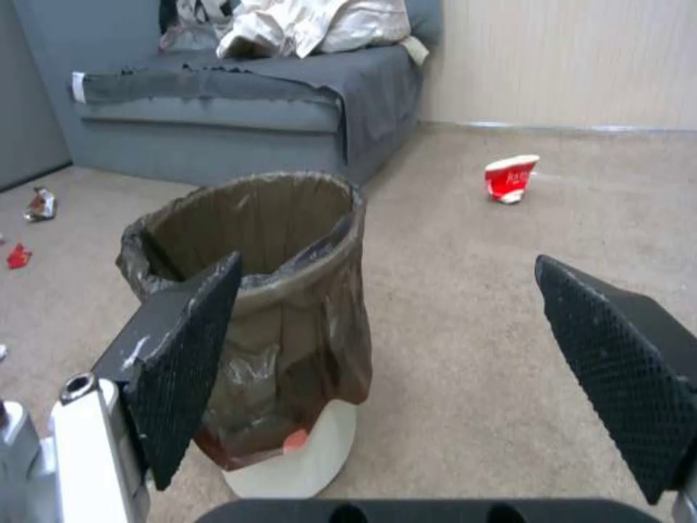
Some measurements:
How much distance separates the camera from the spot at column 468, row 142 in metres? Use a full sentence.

In camera coordinates, the spot at column 468, row 142 has a depth of 1.33 meters.

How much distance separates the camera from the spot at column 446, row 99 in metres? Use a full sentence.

In camera coordinates, the spot at column 446, row 99 has a depth of 1.50 meters.

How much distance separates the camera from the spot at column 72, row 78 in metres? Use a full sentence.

In camera coordinates, the spot at column 72, row 78 has a depth of 1.41 meters.

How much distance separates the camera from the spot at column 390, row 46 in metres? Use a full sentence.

In camera coordinates, the spot at column 390, row 46 has a depth of 1.18 meters.

